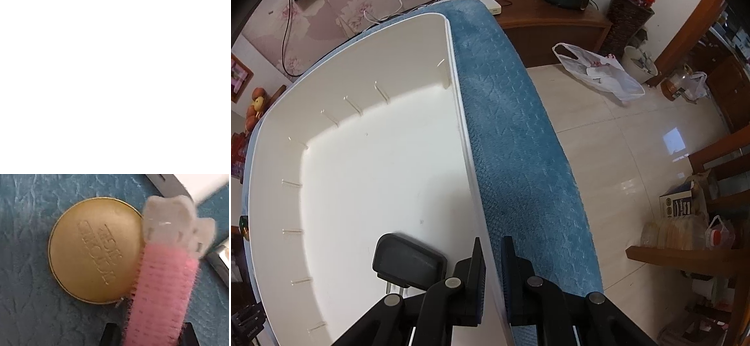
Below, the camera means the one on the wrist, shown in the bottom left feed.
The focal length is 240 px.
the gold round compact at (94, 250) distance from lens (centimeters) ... 10.6
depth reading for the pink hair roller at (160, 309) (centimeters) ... 10.3
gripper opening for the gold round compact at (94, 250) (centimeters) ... 4.4
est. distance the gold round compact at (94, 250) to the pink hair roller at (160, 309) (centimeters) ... 4.0
